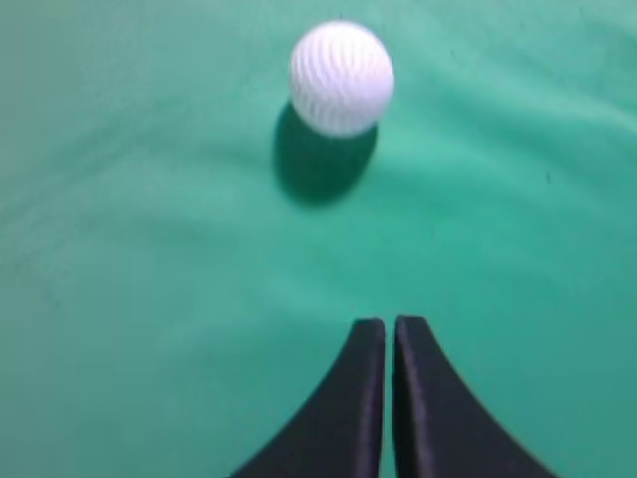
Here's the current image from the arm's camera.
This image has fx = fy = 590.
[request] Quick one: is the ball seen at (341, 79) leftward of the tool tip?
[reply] yep
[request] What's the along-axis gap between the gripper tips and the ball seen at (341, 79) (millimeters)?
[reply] Still 110 millimeters.
